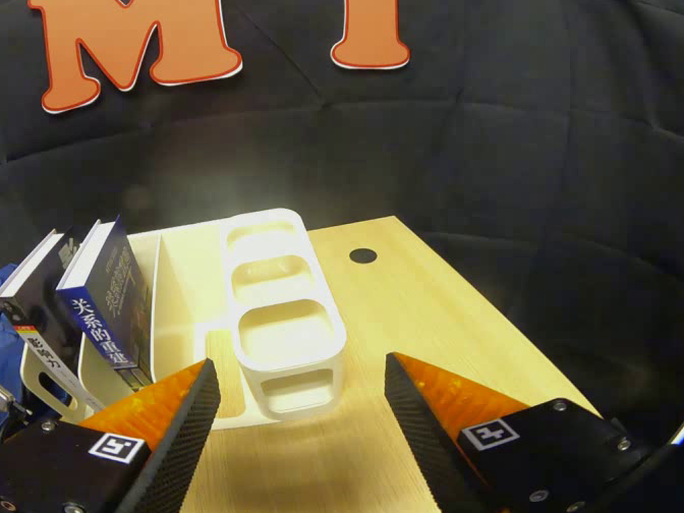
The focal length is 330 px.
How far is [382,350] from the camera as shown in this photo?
44.7cm

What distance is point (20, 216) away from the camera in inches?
17.02

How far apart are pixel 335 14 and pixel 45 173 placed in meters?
0.629

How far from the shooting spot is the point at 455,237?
88.4 centimetres

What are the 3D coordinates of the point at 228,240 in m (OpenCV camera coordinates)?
(-0.137, -0.020, 0.381)

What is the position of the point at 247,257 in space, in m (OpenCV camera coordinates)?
(-0.106, 0.002, 0.364)

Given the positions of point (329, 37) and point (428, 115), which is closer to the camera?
point (329, 37)

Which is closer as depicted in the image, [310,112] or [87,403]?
[87,403]

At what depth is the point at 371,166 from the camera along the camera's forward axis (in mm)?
675

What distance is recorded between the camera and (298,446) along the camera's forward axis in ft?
1.037

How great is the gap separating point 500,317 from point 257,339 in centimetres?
38.8

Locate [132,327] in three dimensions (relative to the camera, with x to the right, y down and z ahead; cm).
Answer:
(-21.6, 9.2, 29.1)

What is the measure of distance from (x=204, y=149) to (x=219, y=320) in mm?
338

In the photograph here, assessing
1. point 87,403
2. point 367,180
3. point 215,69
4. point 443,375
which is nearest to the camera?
point 443,375

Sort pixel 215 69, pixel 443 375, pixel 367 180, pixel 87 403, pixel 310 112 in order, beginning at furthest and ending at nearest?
pixel 367 180 → pixel 310 112 → pixel 215 69 → pixel 87 403 → pixel 443 375

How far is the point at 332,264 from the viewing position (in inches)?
25.13

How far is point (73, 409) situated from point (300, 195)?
0.607 metres

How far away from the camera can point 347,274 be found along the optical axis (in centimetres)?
61.2

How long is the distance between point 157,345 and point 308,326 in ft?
0.507

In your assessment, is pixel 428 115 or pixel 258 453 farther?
pixel 428 115

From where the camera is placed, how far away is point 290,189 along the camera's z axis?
649 millimetres

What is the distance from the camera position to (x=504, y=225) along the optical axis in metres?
0.828

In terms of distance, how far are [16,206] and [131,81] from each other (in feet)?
1.304
